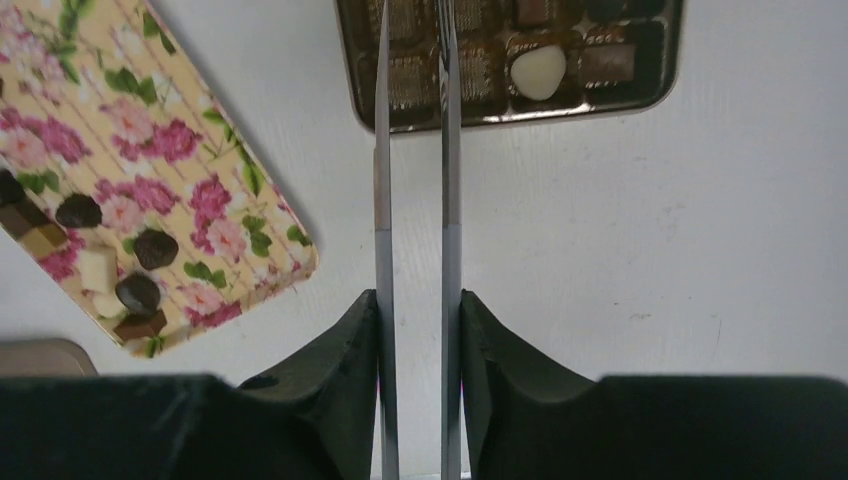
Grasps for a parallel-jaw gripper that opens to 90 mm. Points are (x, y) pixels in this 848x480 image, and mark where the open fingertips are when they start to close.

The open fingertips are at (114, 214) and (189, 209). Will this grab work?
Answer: No

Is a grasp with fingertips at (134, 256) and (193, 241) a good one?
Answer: Yes

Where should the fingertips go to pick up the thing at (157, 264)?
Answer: [[124, 246], [198, 247]]

